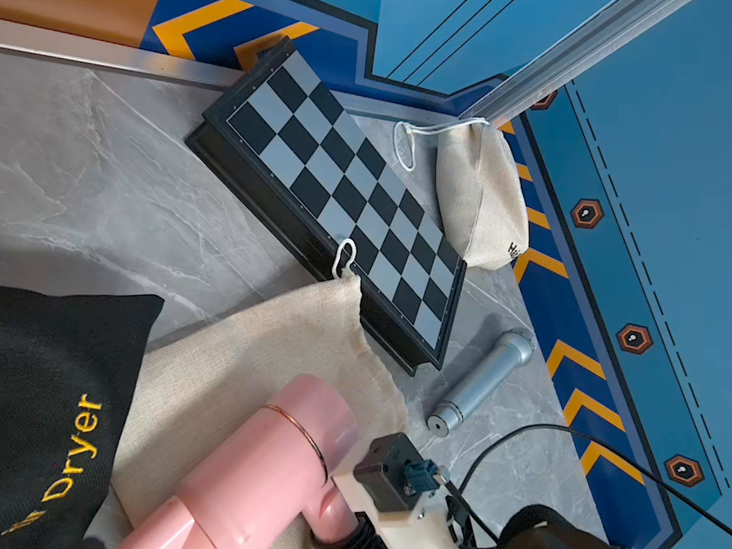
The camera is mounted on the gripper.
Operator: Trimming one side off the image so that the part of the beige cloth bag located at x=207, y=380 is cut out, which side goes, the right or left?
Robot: left
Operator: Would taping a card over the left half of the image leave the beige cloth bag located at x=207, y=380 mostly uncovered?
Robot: no
